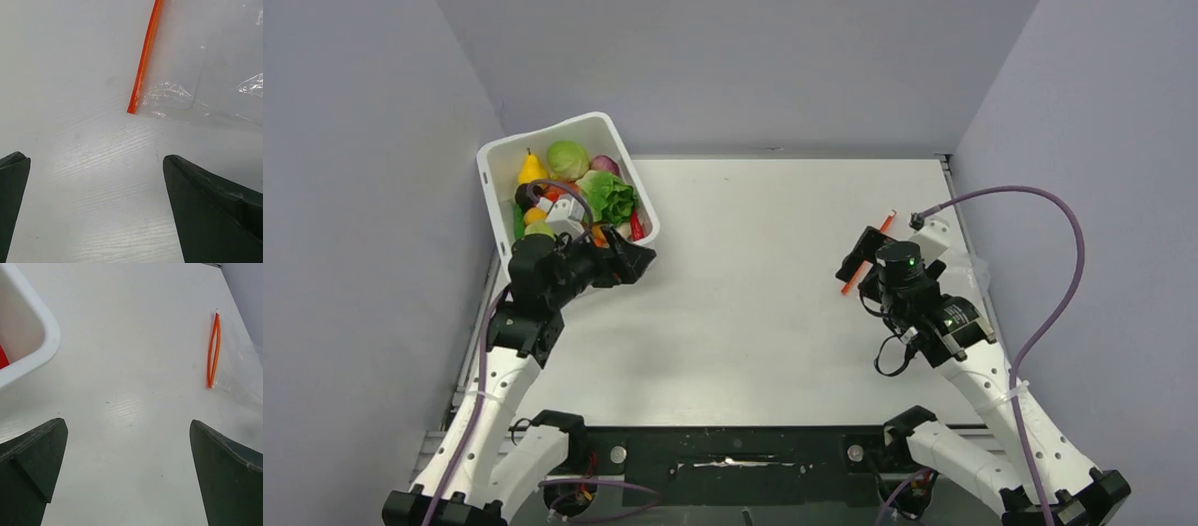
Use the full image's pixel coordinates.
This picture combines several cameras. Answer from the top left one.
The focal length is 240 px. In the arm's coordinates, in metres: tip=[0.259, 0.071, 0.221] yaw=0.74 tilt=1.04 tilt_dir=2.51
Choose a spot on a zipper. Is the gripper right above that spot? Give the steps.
Zipper: at (145, 57)
Going straight down, the gripper lands at: (142, 161)
Offset right in the picture ≈ 0.007 m
Offset up in the picture ≈ 0.160 m
Picture right, in the arm's axes = (cos(yaw), sin(yaw)) = (cos(0.74), sin(0.74)) = (0.738, 0.674)
Picture up, in the arm's axes = (-sin(yaw), cos(yaw)) = (-0.674, 0.738)
Move = offset right × picture right + offset up × picture up = 0.007 × (0.738, 0.674) + 0.160 × (-0.674, 0.738) = (-0.103, 0.123) m
Goal = tip + move = (0.259, 0.071) + (-0.103, 0.123) = (0.156, 0.194) m
Length of the move = √((-0.103)² + 0.123²) = 0.160 m
Lined up (within 0.02 m)? 0.160 ≥ 0.02, so no
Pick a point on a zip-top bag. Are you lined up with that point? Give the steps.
Zip-top bag: at (251, 71)
Going straight down, the gripper lands at: (142, 161)
Offset right in the picture ≈ 0.151 m
Offset up in the picture ≈ 0.124 m
Picture right, in the arm's axes = (cos(yaw), sin(yaw)) = (cos(0.74), sin(0.74)) = (0.738, 0.674)
Picture up, in the arm's axes = (-sin(yaw), cos(yaw)) = (-0.674, 0.738)
Move = offset right × picture right + offset up × picture up = 0.151 × (0.738, 0.674) + 0.124 × (-0.674, 0.738) = (0.028, 0.193) m
Goal = tip + move = (0.259, 0.071) + (0.028, 0.193) = (0.287, 0.264) m
Length of the move = √(0.028² + 0.193²) = 0.195 m
Lined up (within 0.02 m)? 0.195 ≥ 0.02, so no
